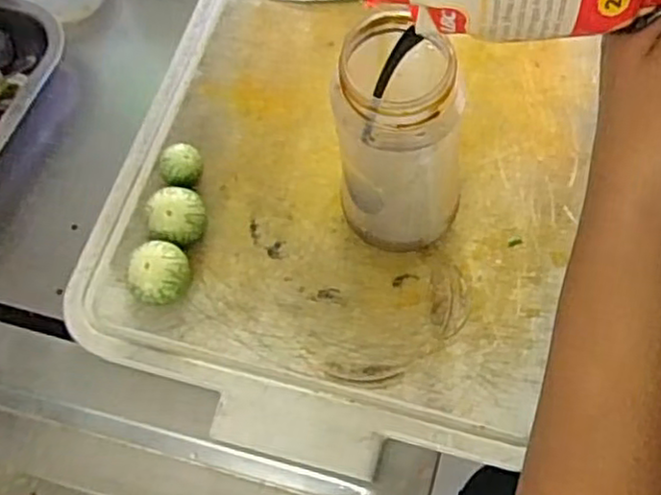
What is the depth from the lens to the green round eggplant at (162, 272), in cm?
44.2
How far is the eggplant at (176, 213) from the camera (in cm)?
45.9
